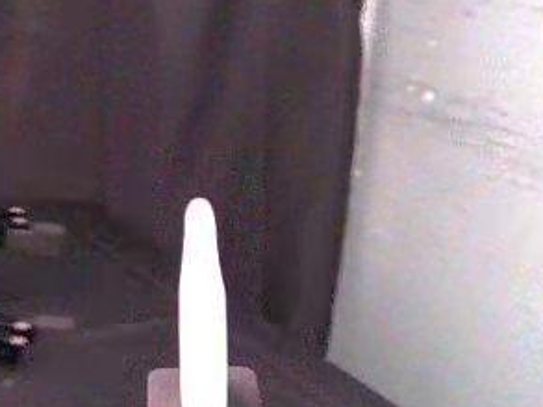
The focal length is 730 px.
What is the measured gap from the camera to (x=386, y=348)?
3.114 feet

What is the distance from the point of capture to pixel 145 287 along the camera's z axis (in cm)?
67.3

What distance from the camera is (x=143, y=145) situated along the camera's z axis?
0.891 metres

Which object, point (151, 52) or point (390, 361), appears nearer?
point (151, 52)

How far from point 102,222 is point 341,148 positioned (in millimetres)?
304

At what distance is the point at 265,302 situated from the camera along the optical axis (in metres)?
0.984

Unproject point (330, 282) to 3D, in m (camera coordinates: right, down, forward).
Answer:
(0.071, 0.097, 0.967)

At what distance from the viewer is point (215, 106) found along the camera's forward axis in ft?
2.954

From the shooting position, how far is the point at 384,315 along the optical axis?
37.28 inches

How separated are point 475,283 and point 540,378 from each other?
0.109 metres

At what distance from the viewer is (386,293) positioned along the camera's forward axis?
3.088 ft

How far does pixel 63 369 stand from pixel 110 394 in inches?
1.73

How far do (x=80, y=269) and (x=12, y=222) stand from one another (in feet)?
0.886

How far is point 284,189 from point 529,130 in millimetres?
296

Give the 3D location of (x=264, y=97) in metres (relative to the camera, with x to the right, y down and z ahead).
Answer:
(-0.010, -0.133, 0.910)

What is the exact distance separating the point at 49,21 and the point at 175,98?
0.180 meters

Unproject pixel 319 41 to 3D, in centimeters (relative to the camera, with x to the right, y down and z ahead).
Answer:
(5.7, -19.7, 89.0)

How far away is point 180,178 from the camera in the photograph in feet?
3.004

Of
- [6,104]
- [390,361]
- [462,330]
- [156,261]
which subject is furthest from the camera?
[390,361]

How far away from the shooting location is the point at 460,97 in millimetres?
838

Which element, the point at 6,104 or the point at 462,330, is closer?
the point at 6,104

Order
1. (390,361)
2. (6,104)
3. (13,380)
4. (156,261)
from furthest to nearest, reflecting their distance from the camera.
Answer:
(390,361) → (6,104) → (156,261) → (13,380)

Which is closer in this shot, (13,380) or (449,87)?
(13,380)
